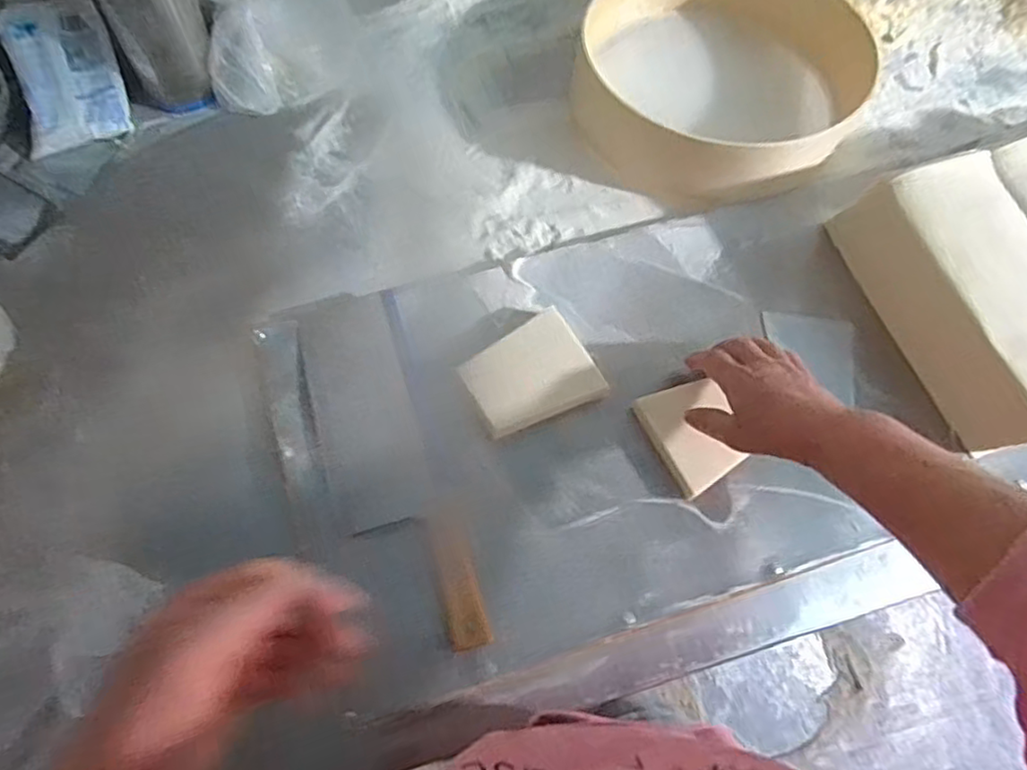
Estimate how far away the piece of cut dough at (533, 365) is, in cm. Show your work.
Opposite edges: (481, 415), (585, 348)
Actual size parallel to the image plane ≈ 11.0 cm
Size in the image = √((585 − 481)² + (415 − 348)²) = 124 px
Focal length ≈ 620 px
Depth = focal length × actual size / size in the image = 620 × 11.0 / 124 = 55.0 cm
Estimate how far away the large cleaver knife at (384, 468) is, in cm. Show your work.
Opposite edges: (438, 292), (472, 650)
Actual size parallel to the image plane ≈ 30.5 cm
Size in the image = √((472 − 438)² + (650 − 292)²) = 360 px
Depth = focal length × actual size / size in the image = 620 × 30.5 / 360 = 52.5 cm
